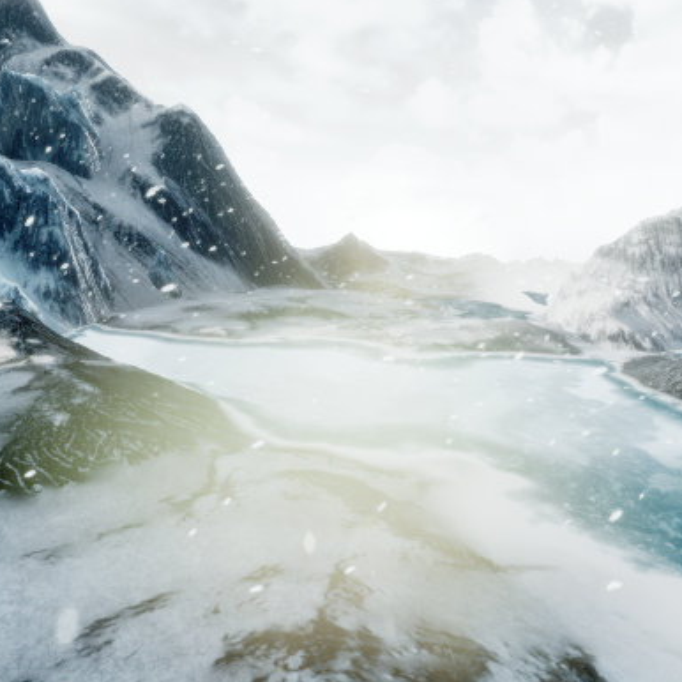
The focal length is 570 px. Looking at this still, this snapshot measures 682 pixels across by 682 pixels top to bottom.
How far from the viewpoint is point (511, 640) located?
4.09 metres

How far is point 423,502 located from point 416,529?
2.84 ft

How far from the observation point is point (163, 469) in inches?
276

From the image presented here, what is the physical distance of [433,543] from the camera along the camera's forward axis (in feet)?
17.6

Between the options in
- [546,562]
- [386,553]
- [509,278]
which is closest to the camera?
[386,553]

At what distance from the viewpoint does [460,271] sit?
1874 inches

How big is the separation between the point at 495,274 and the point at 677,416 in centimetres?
3534

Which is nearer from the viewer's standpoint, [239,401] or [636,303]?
[239,401]

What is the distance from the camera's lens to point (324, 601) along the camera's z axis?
4.25 m

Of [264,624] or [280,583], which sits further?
[280,583]

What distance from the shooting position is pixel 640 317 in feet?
63.0

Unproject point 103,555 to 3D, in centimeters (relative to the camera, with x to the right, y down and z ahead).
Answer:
(-202, 184, 515)

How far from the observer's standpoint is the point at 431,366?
14.8 meters

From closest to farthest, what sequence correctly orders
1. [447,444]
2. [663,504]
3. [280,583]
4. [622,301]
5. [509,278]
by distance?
[280,583]
[663,504]
[447,444]
[622,301]
[509,278]

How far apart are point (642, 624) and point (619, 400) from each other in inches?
337

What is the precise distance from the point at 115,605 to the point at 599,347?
55.2 feet

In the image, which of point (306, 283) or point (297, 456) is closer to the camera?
point (297, 456)

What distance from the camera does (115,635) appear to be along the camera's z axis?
13.1 ft

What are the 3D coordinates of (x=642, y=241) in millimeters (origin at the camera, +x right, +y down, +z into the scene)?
(11921, -3949, 21250)

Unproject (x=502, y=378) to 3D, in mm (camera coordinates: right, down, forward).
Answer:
(4132, 940, 14056)

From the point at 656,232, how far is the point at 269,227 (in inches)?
871

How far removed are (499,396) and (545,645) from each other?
867cm

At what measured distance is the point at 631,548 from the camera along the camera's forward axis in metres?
5.95
